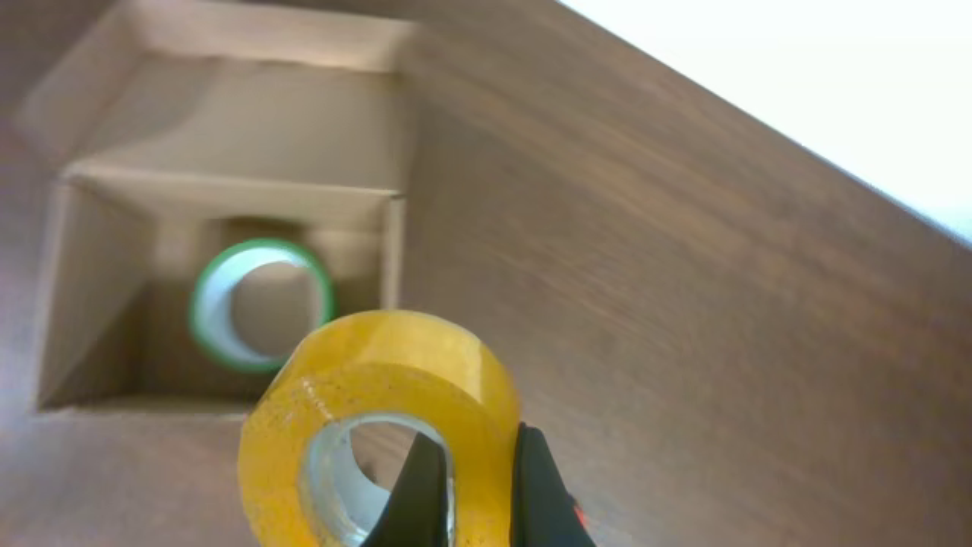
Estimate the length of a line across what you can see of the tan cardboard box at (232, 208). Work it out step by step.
Physical span: about 19.7 cm
Edge pixels: (52, 206), (403, 210)
Span in the image = sqrt((403 - 52)^2 + (210 - 206)^2) = 351 px
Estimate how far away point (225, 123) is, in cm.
32.9
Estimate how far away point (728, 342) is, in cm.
43.6
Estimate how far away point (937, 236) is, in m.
0.486
